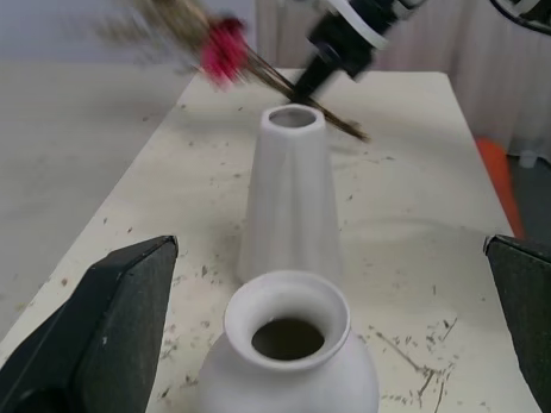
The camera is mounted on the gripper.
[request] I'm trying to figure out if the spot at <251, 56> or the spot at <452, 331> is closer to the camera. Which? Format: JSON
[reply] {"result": "spot at <452, 331>"}
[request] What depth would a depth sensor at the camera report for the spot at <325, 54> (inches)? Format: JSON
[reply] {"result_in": 17.5}
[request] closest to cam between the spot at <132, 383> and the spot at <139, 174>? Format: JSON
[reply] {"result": "spot at <132, 383>"}
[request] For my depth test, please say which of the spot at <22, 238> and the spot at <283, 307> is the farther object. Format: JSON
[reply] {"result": "spot at <22, 238>"}
